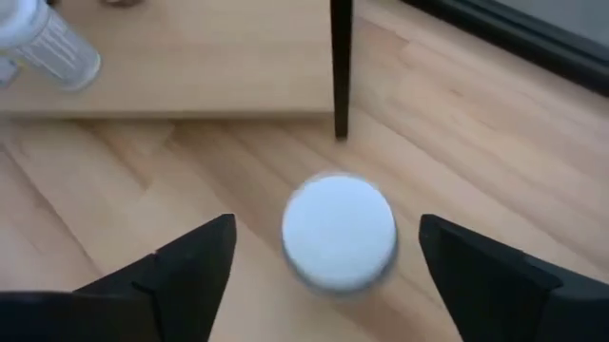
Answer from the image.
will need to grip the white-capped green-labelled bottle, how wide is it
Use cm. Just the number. 5.0
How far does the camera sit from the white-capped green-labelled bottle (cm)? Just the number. 13.6
